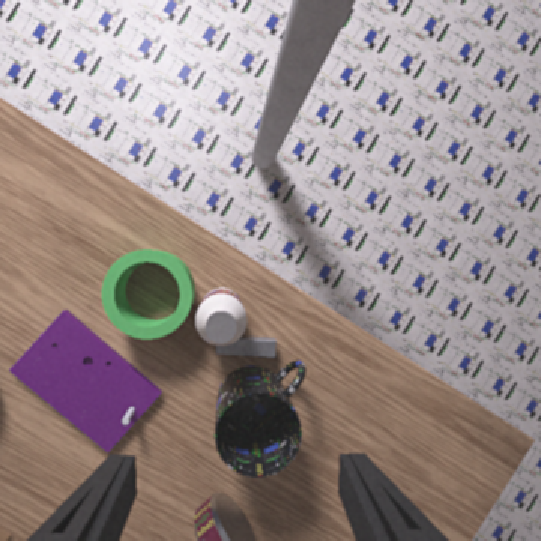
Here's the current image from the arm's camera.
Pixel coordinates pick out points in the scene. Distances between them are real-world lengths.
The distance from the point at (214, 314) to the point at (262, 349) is 0.14m.
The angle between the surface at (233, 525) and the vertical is 0°.
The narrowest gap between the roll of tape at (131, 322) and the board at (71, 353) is 0.04m.
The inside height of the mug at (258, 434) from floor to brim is 0.09m.
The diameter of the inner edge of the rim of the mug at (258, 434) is 0.09m.
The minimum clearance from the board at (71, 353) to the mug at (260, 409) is 0.07m.
